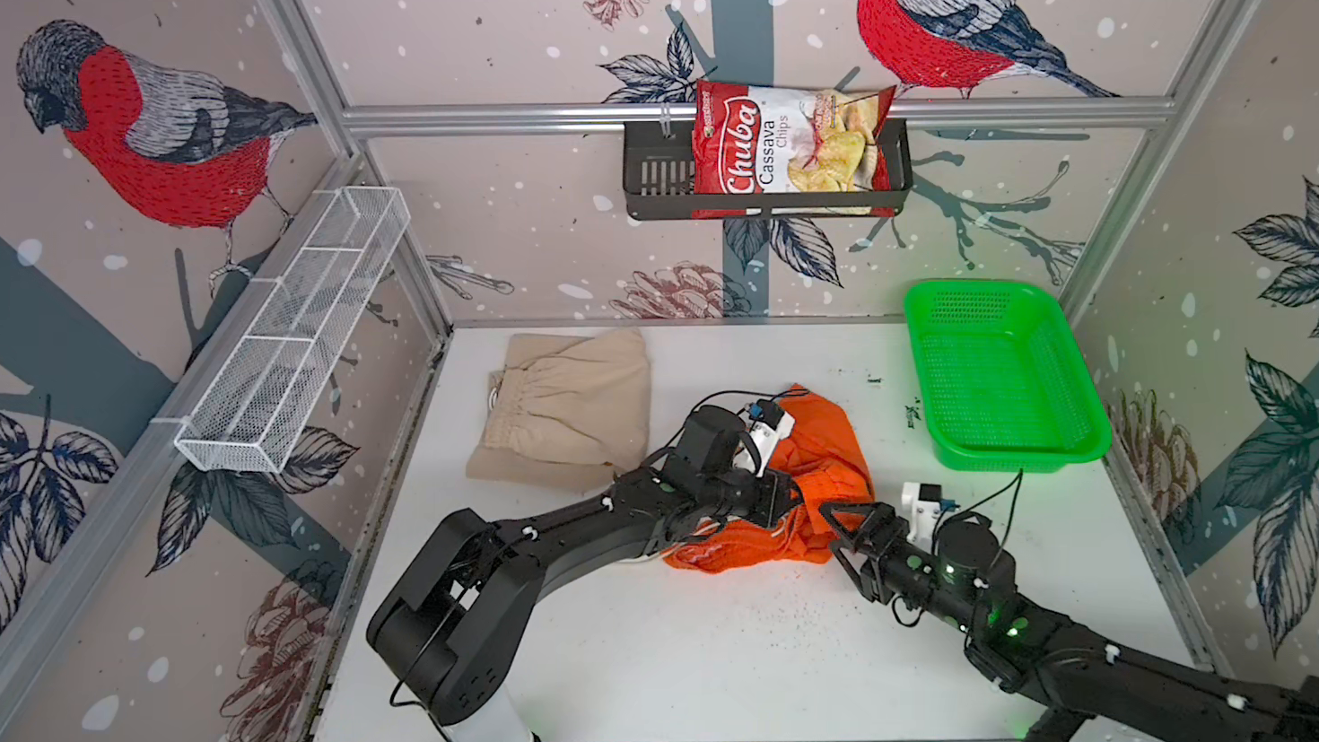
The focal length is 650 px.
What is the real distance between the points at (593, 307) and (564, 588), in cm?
78.2
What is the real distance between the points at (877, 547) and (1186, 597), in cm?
57.1
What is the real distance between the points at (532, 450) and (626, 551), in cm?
46.9
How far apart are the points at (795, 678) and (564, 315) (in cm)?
76.9
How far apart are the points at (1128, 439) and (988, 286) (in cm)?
34.7
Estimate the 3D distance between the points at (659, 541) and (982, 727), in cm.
49.0
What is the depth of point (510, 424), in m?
1.041
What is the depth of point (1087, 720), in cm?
65.4
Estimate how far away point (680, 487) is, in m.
0.699
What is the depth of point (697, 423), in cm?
69.4
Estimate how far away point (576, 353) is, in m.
1.136
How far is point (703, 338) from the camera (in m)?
1.292
